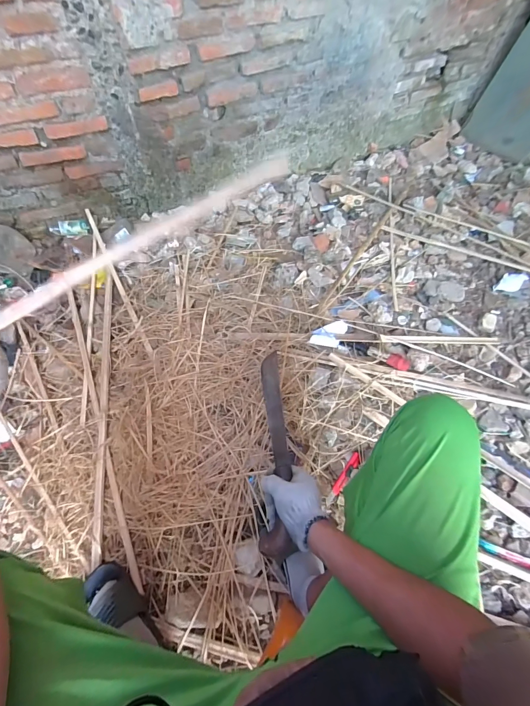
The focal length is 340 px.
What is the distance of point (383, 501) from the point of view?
495mm

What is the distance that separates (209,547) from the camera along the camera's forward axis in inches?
30.93

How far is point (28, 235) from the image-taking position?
4.303 ft

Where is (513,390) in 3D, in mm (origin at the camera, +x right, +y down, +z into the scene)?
(726, 110, 981)

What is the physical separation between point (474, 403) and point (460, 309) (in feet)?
1.242

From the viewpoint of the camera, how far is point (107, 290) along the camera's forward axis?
116.2 cm

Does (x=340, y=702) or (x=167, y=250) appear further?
(x=167, y=250)

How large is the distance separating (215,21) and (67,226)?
0.882 m

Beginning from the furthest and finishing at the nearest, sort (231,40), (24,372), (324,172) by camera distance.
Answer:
(324,172) > (231,40) > (24,372)

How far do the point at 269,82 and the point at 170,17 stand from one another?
1.405ft

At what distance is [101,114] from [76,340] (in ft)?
2.549

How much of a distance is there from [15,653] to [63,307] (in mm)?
1010

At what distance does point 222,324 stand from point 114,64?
886mm

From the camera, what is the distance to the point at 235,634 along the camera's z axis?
686mm

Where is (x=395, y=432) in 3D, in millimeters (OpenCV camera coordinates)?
(209, 127, 540)

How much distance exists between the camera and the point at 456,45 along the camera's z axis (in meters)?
1.663

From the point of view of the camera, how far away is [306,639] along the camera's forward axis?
48.0cm

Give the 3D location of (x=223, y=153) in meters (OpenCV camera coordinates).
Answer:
(-0.177, -0.843, 1.424)

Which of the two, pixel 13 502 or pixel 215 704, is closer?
pixel 215 704

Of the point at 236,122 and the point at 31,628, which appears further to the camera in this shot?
the point at 236,122

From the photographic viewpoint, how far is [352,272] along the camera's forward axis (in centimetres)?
129.1

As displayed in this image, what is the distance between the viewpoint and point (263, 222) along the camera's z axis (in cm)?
150.6

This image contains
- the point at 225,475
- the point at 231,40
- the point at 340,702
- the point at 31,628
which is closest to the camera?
the point at 340,702
